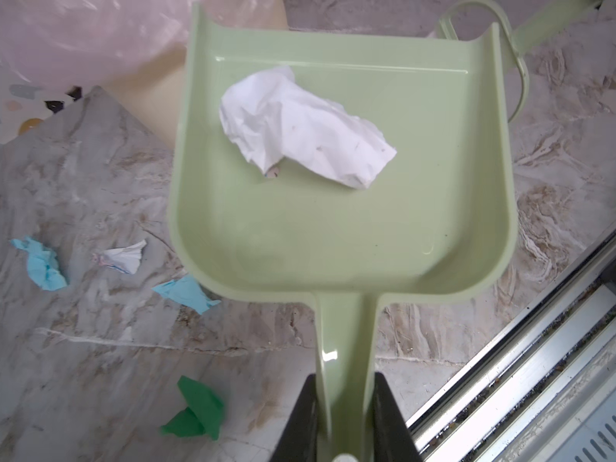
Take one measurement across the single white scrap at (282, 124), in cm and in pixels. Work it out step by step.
True span: about 7.1 cm
Edge pixels: (229, 88), (370, 184)
Apparent span = sqrt((370 - 229)^2 + (184 - 88)^2) = 171 px
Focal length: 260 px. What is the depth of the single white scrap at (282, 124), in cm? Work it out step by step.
Distance = focal length * true span / apparent span = 260 * 7.1 / 171 = 10.8 cm
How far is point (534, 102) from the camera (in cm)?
38.4
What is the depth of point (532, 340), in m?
0.293
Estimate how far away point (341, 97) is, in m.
0.120
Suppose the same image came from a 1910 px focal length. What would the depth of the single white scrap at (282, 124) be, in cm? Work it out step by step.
Distance = focal length * true span / apparent span = 1910 * 7.1 / 171 = 79.3 cm
